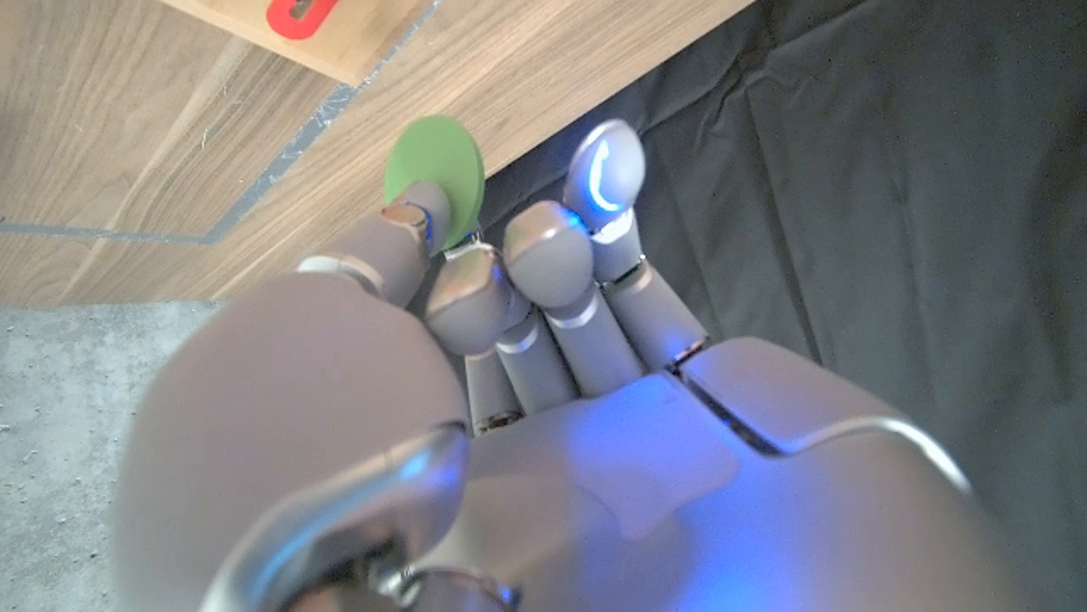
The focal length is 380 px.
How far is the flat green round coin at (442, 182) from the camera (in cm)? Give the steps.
Actual size ~ 3.4 cm
Edge pixels: (399, 138), (478, 218)
Size in pixels = sqrt((478 - 399)**2 + (218 - 138)**2) = 112 px
Depth = focal length * actual size / size in pixels = 380 * 3.4 / 112 = 11.5 cm
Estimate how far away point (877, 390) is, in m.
0.436
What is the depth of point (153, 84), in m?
0.264
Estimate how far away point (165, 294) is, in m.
0.579
